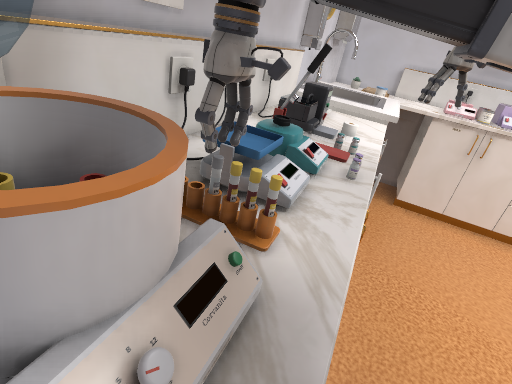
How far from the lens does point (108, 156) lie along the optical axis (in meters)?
0.39

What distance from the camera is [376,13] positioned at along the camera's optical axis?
12.54 inches

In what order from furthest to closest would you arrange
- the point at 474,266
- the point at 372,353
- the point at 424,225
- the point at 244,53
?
1. the point at 424,225
2. the point at 474,266
3. the point at 372,353
4. the point at 244,53

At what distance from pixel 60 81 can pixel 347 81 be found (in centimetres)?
300.7

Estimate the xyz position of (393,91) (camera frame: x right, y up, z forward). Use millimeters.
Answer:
(1307, 955, 2958)

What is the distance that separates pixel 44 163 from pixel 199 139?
0.53 m

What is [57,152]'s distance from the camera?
14.83 inches

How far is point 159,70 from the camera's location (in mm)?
693

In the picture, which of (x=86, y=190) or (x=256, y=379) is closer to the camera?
(x=86, y=190)

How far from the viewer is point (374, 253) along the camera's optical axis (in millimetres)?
2091

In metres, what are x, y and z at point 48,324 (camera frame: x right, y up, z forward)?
(-0.138, -0.088, 0.207)

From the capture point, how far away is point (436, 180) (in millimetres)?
2569

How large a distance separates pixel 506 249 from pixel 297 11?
8.052 ft

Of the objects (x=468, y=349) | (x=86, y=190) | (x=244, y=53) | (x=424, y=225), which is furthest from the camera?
(x=424, y=225)

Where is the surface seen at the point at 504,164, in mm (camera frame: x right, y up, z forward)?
(1870, 207, 2343)

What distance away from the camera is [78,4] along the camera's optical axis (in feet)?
1.77

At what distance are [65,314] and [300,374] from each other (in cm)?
23.0

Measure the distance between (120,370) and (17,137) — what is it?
28.4 cm

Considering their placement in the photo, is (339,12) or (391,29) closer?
(339,12)

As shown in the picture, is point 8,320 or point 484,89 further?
point 484,89

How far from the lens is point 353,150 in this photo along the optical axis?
1.01m

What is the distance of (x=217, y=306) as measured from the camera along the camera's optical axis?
1.038 ft

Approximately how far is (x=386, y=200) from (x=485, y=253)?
0.85 metres
